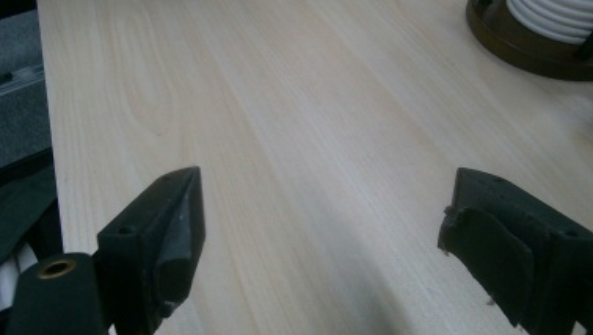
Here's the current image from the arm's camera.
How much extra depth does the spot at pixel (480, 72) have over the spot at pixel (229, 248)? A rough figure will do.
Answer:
4 cm.
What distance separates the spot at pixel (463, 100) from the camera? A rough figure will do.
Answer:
19 cm.
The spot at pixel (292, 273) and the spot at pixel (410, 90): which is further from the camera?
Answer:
The spot at pixel (410, 90).
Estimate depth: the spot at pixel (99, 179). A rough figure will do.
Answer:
18 cm.
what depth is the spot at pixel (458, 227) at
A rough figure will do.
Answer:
9 cm.
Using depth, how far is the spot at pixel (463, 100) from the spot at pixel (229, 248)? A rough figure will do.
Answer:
15 cm.
